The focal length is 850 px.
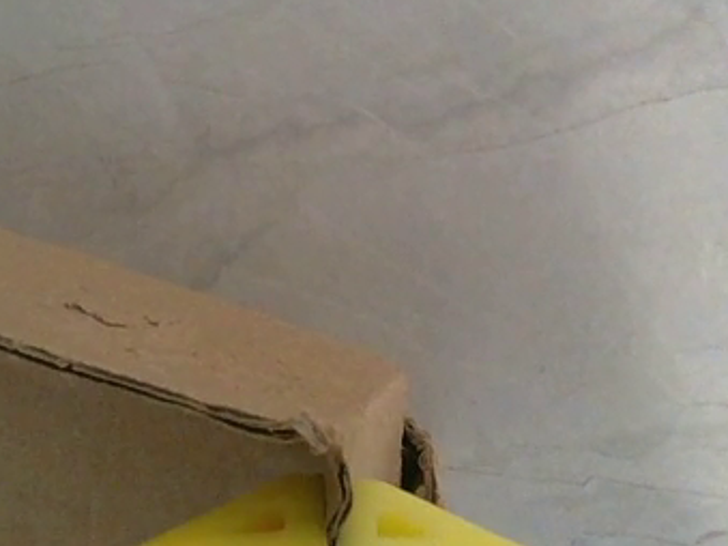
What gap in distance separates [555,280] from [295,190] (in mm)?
84

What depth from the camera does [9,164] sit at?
0.284 metres

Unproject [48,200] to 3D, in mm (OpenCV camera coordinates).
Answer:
(-108, -25, 283)

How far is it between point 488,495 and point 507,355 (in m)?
0.044

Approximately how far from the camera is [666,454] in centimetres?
25.4

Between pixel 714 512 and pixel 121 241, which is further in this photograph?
pixel 121 241

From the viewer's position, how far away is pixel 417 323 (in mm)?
263

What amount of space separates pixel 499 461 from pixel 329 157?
106 mm

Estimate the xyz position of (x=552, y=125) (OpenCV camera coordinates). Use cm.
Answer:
(5.5, -4.3, 24.6)

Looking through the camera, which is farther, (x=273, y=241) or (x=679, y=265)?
(x=273, y=241)

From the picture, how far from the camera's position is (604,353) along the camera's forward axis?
0.832 feet

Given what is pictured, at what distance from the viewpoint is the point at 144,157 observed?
27.3 cm

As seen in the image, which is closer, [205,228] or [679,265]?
[679,265]

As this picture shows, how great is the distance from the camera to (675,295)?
247 mm

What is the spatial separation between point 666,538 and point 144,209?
190 mm

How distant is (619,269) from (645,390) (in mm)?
36

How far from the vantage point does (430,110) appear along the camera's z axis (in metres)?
0.253

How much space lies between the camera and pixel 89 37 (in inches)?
10.68

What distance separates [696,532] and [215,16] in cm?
21.3

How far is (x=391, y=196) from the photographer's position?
259mm

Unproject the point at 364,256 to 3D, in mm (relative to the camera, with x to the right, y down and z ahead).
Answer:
(0, -5, 264)
